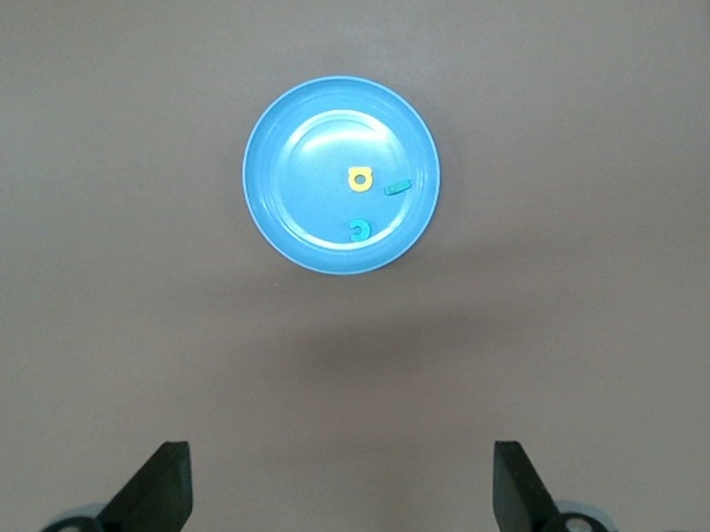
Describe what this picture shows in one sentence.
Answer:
A blue plate holding a few small coloured pieces rests on a plain greyish-brown surface, with two dark gripper fingers visible at the bottom of the view.
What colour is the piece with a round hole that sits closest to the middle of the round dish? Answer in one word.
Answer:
Yellow
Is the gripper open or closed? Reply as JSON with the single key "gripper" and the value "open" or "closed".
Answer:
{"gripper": "open"}
What's the straight distance from the blue plate near (304, 174) over to the spot at pixel (205, 225)?
Answer:
around 0.120 m
